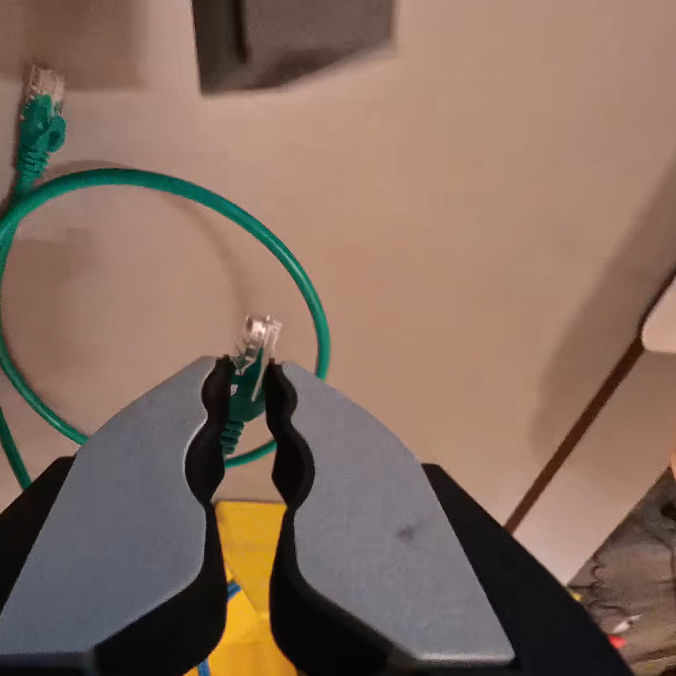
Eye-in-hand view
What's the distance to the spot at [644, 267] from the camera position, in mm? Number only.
411
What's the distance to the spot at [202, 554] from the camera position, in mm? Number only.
71
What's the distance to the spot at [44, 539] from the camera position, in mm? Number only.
69
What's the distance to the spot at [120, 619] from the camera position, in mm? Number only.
59
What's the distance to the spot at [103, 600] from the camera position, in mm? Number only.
61
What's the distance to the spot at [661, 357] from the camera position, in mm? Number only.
479
